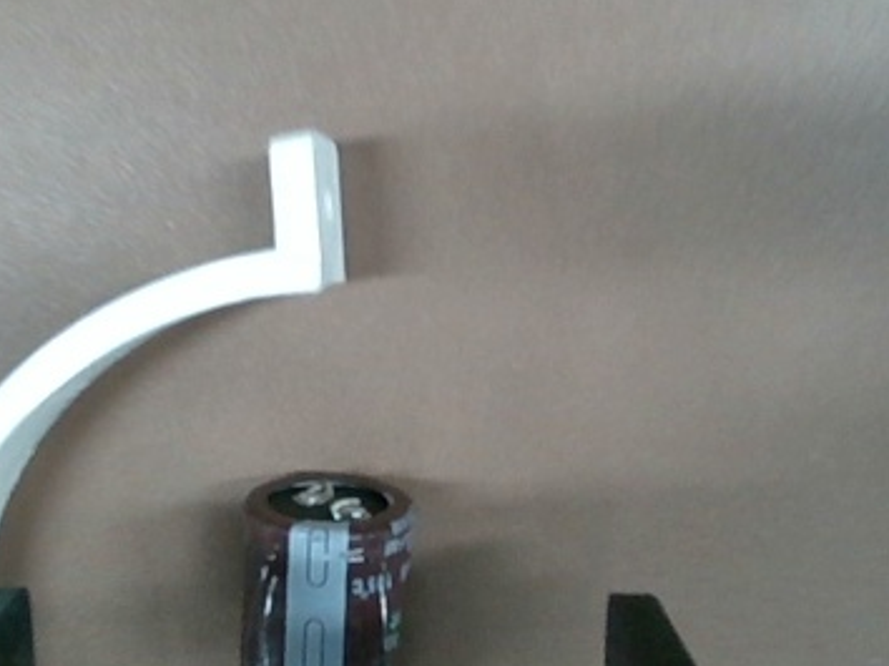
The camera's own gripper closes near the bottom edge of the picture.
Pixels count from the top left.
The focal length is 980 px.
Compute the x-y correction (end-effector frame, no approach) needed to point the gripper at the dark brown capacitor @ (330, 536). right 0.2cm, then up 2.2cm
